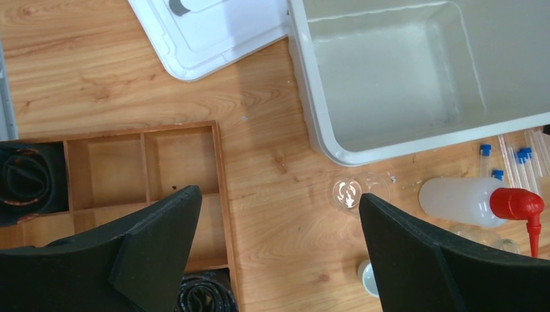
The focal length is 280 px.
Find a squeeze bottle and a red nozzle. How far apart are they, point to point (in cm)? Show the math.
Squeeze bottle: pixel (472, 201), depth ≈ 31.8 cm
Red nozzle: pixel (516, 204), depth ≈ 27.7 cm
Gap across the image ≈ 1.6 cm
Depth gap = 31.8 - 27.7 = 4.1 cm
Distance = √(gap across the image² + depth gap²) = √(1.6² + 4.1²) = 4.4 cm
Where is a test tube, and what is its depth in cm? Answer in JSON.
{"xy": [486, 146], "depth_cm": 42.4}
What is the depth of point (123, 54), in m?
0.378
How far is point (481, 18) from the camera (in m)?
0.363
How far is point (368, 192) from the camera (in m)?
0.405
